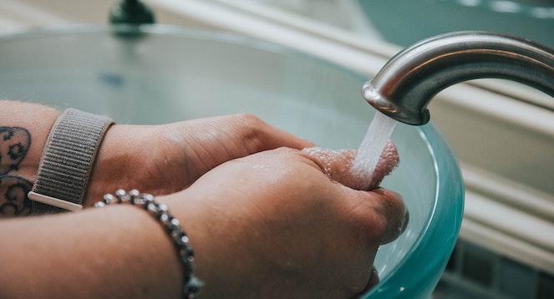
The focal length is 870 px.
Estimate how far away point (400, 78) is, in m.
0.375
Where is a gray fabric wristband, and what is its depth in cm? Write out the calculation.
Pixel: (68, 162)
Edges: (46, 213), (88, 113)
Size in the image = √((88 − 46)² + (213 − 113)²) = 108 px
True size ≈ 5.8 cm
Distance from the camera = focal length × true size / size in the image = 870 × 5.8 / 108 = 46.7 cm
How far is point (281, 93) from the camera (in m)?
0.581
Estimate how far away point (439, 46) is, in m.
0.373
